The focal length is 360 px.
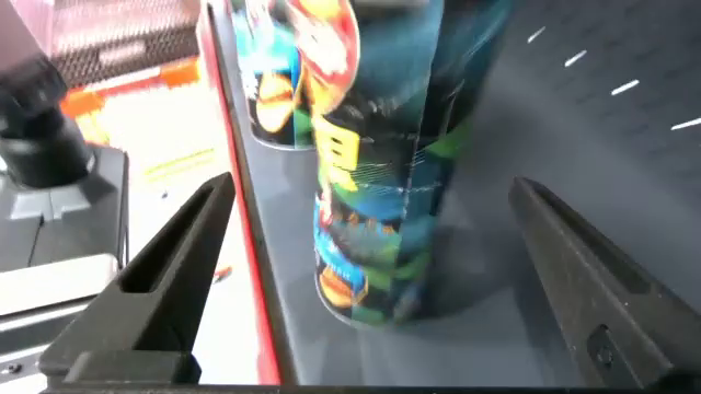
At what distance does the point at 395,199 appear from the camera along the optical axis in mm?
136

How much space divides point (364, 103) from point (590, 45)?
0.30 metres

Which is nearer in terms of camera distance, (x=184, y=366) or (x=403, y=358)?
(x=184, y=366)

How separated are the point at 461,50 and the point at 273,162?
9.46 inches

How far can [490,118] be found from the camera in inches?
14.27

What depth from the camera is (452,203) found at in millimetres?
285

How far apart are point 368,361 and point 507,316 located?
92mm

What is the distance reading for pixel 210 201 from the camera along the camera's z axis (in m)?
0.10

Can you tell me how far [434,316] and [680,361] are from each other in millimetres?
167

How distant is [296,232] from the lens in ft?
0.87

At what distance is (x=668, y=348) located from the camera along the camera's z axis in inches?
2.53

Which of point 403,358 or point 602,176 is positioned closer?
point 403,358

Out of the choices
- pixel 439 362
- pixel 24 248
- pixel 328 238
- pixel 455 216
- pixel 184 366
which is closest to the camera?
pixel 184 366

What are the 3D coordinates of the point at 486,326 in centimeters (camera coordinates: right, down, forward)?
(8.5, 8.0, 21.9)

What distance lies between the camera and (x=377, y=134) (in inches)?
4.58

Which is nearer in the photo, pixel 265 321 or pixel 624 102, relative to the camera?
pixel 265 321

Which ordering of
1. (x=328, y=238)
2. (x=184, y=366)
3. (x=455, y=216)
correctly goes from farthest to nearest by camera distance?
(x=455, y=216) > (x=328, y=238) > (x=184, y=366)

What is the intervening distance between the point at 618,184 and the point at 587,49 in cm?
11.9

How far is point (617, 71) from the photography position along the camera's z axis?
0.943ft

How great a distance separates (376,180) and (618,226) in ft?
0.79

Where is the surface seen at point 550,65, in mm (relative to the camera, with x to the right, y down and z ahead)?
(197, -128, 347)

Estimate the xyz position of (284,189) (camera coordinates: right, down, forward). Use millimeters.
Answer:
(-53, -5, 294)

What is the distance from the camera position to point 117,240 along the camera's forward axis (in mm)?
382
